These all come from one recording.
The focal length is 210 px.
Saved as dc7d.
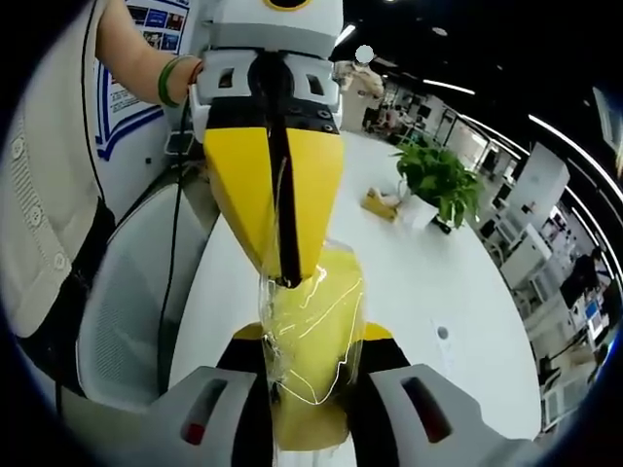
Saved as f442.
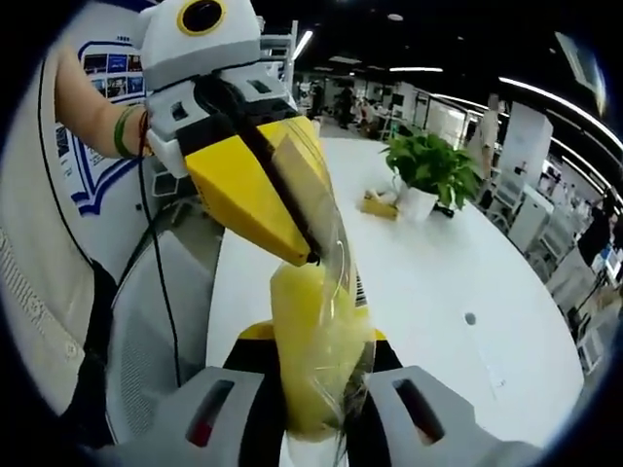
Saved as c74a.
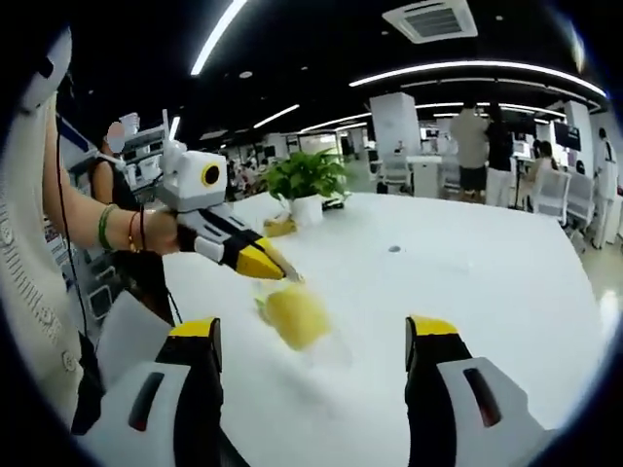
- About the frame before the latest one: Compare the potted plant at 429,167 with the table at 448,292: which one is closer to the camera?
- the table
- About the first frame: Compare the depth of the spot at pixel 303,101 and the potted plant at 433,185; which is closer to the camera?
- the spot at pixel 303,101
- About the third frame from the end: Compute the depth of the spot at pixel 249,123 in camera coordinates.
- 6.4 cm
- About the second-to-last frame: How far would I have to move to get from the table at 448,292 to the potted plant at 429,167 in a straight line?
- 36.5 cm
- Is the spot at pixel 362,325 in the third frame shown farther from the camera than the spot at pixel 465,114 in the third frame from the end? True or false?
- false
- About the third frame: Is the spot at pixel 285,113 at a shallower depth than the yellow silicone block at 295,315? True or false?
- false
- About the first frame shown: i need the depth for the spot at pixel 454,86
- 312.3 cm
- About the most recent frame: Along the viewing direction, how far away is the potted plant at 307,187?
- 82.3 cm
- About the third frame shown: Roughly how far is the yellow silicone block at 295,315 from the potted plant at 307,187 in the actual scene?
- 68.3 cm
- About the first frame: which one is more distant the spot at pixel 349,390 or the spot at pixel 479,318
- the spot at pixel 479,318
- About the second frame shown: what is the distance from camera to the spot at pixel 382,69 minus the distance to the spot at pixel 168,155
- 422.9 cm
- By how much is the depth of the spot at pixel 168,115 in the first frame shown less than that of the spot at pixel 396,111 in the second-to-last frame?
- 344.9 cm
